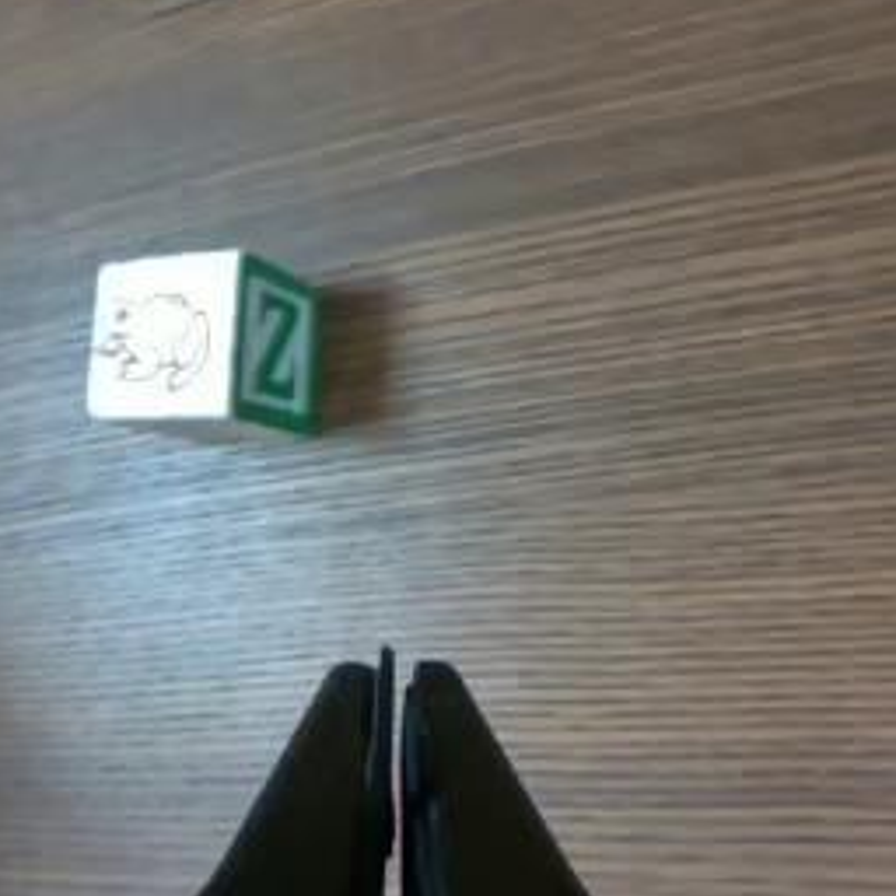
Is the width of the green-faced cube @ (208, 316) above 86 mm? -> no
